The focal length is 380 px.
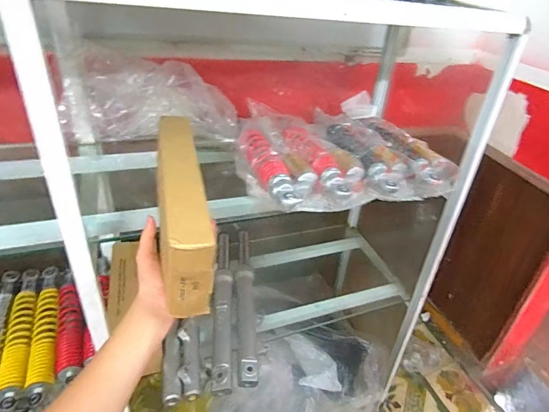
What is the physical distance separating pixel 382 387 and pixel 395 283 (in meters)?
0.33

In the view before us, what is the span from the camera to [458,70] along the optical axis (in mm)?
1201

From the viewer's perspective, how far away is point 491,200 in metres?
1.17

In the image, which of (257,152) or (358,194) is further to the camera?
(257,152)

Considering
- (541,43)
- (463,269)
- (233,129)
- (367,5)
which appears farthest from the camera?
(463,269)

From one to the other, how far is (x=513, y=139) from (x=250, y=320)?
3.148 feet

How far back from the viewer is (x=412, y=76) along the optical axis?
1190 mm

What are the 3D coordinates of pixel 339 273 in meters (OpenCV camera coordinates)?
(0.240, 0.248, 1.380)

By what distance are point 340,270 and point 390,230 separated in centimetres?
25.3

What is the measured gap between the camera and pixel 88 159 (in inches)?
33.07

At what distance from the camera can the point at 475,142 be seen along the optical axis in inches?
28.88

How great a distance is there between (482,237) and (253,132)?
34.96 inches

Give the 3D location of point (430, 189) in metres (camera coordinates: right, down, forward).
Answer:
(0.330, -0.034, 0.774)

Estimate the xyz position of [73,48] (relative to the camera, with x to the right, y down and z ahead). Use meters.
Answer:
(-0.378, -0.298, 0.760)

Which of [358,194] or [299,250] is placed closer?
[358,194]

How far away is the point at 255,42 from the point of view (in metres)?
0.95

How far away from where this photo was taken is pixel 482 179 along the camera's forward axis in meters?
1.20

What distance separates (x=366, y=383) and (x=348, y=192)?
2.164ft

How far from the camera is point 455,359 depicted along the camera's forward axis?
1404 millimetres

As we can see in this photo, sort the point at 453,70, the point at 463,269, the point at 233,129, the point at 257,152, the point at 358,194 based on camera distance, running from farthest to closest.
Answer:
the point at 463,269
the point at 453,70
the point at 233,129
the point at 257,152
the point at 358,194

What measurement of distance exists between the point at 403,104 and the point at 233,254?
0.71 meters

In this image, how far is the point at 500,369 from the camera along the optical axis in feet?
4.45

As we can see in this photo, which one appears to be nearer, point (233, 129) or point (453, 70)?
point (233, 129)
